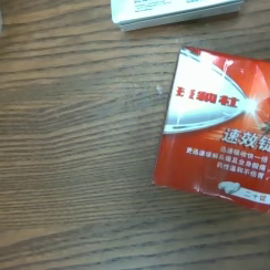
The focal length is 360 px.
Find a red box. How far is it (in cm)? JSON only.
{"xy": [223, 126], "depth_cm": 21.0}
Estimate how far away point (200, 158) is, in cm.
21.4
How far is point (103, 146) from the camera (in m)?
0.26
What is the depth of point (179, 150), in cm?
21.7
